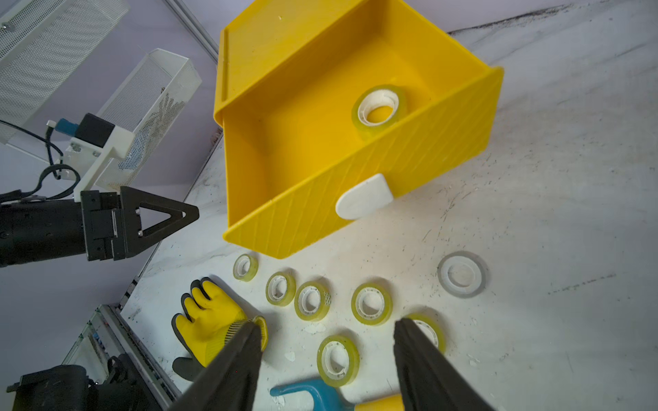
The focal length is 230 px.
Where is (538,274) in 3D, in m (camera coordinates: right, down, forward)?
(0.217, 0.070, 0.234)

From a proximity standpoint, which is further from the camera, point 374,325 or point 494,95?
point 374,325

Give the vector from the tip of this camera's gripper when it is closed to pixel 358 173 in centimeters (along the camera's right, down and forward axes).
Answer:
(2.0, -6.6, 4.6)

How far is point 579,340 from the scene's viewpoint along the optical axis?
202 millimetres

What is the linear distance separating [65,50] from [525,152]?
73.9 centimetres

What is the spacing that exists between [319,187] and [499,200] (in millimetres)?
256

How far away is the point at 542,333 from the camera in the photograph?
21.5cm

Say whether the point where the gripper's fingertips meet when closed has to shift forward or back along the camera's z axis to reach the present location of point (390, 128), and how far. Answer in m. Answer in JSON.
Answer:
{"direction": "forward", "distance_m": 0.028}

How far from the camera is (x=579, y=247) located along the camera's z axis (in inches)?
9.00

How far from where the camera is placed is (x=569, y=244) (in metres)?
0.23

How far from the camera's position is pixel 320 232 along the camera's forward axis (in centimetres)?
18.2

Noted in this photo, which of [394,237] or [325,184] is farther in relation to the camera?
[394,237]

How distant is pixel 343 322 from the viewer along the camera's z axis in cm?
30.0

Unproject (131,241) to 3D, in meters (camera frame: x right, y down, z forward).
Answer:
(-0.192, 0.038, 0.228)

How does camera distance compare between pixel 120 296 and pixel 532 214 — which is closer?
pixel 532 214

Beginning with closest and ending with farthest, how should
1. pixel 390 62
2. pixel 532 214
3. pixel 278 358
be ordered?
1. pixel 390 62
2. pixel 532 214
3. pixel 278 358

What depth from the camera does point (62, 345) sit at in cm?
54.9

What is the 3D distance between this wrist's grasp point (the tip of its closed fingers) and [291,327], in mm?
267

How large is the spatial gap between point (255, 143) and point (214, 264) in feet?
1.02

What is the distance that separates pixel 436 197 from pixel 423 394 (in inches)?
10.91

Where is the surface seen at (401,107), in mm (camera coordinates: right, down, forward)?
(62, -70, 187)

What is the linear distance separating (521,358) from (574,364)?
0.04 metres

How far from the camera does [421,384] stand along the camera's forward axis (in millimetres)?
76

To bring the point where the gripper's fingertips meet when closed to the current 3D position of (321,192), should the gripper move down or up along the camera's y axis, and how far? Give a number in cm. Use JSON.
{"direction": "up", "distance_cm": 5.5}

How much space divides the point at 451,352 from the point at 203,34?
2.928 feet

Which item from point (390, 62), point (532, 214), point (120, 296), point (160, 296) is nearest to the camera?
point (390, 62)

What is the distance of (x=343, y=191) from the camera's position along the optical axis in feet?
0.49
